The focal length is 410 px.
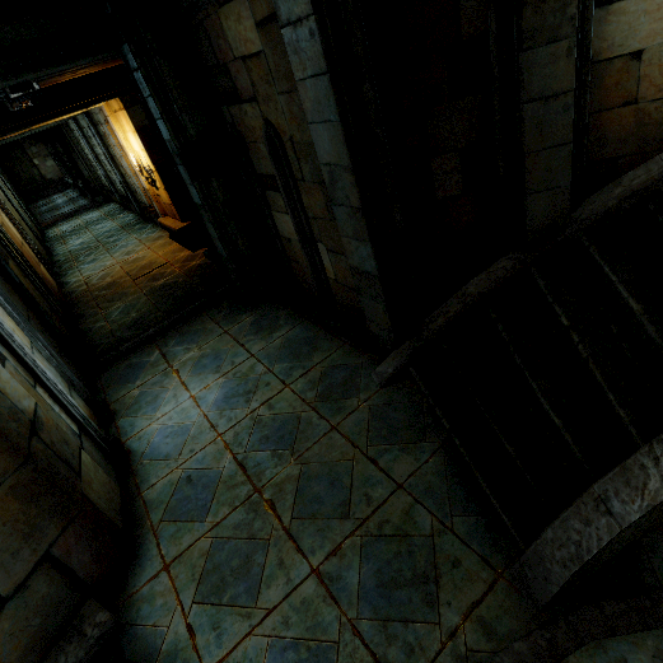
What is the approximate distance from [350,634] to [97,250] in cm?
1290

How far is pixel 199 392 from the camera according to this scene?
17.4 feet

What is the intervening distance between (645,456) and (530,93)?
2550mm

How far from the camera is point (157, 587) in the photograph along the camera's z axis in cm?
345

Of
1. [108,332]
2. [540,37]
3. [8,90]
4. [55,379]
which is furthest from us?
[108,332]

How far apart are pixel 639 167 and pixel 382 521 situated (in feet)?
11.7

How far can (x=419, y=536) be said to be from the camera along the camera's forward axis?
10.5 feet

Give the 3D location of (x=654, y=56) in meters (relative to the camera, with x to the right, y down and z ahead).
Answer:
(2.44, -2.09, 3.00)

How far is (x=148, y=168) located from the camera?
9437 mm

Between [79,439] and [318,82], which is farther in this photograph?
[79,439]

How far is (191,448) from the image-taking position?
179 inches

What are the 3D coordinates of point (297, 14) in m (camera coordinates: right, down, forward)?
(-0.25, -2.31, 2.81)

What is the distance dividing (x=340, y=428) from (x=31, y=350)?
10.8 ft

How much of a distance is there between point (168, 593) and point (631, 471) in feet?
11.2

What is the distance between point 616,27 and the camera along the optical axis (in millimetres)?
2947

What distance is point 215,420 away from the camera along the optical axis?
189 inches

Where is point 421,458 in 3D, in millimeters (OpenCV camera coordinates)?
(792, 1109, 3699)

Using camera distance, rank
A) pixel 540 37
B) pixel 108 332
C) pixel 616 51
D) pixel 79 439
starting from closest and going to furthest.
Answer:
pixel 540 37, pixel 616 51, pixel 79 439, pixel 108 332

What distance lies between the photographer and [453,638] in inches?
106

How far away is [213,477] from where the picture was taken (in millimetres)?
4163

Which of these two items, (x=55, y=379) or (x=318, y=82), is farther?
(x=55, y=379)

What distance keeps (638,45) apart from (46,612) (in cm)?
604

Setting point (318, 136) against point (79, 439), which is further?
point (79, 439)
